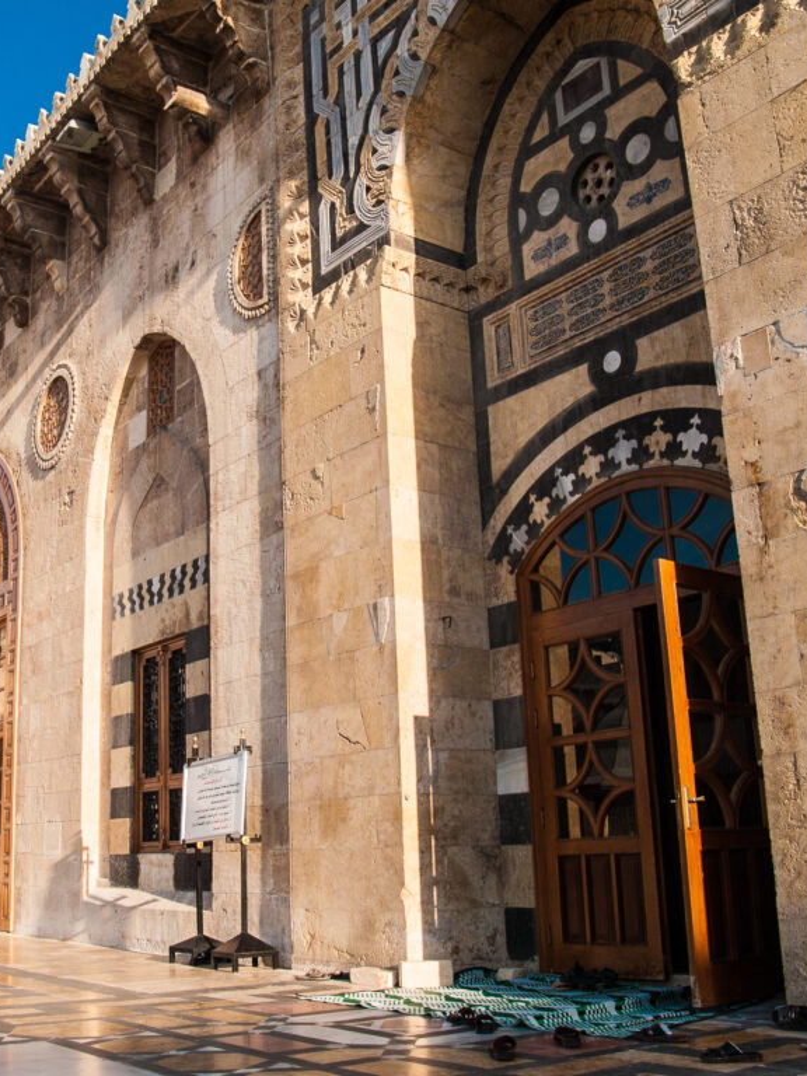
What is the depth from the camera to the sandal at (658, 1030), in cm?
425.4
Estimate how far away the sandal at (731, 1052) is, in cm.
373.0
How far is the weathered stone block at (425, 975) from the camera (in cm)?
579.7
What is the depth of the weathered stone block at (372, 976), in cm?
592.6
